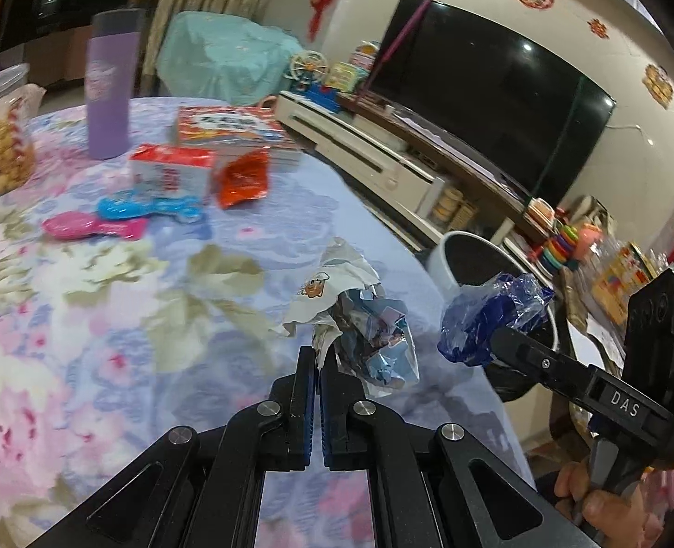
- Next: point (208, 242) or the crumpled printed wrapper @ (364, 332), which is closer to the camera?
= crumpled printed wrapper @ (364, 332)
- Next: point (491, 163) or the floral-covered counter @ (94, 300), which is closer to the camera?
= floral-covered counter @ (94, 300)
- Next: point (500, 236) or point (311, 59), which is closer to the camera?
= point (500, 236)
